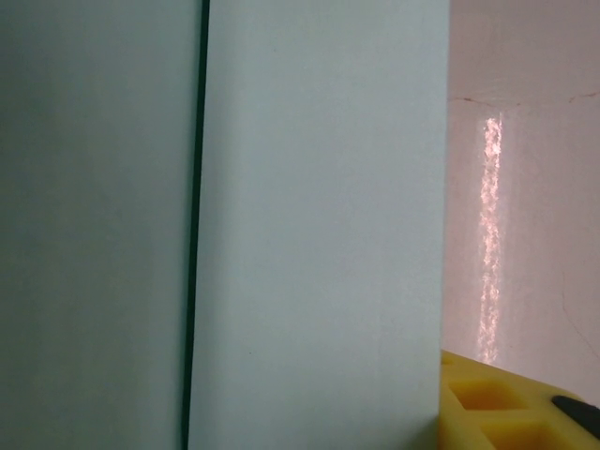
| the box at <319, 226> depth (from camera) | 2.5 in |
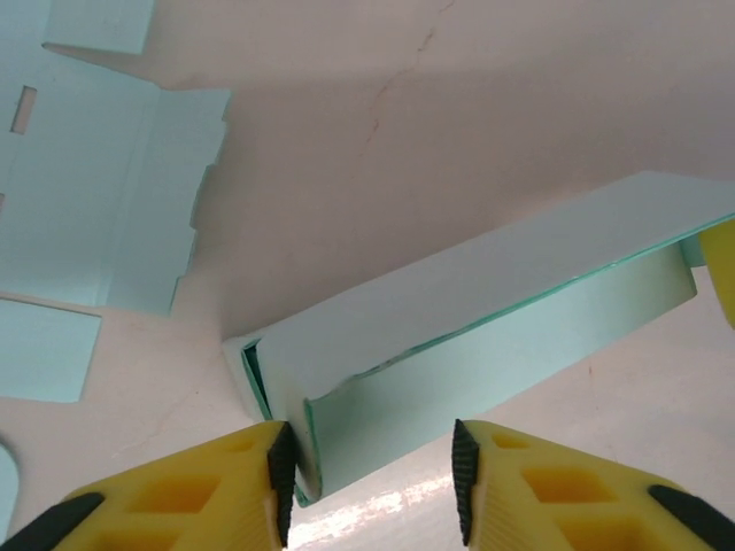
| the paper box at <482, 310> depth (from camera) | 3.8 in |
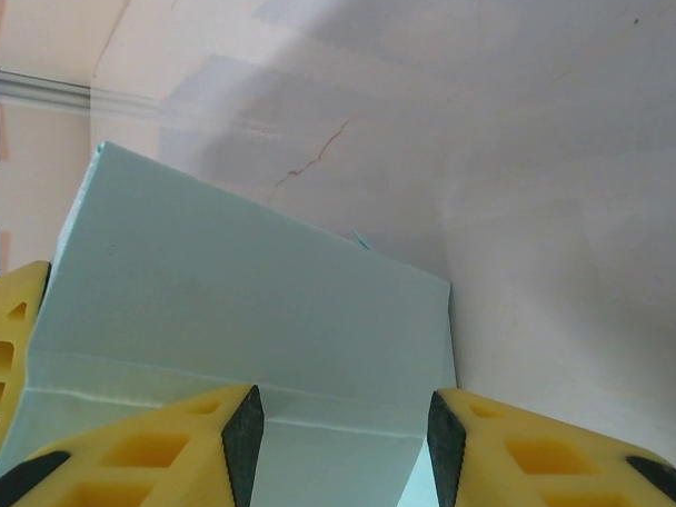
| the creased teal panel at <252, 306> depth (from camera) | 3.8 in |
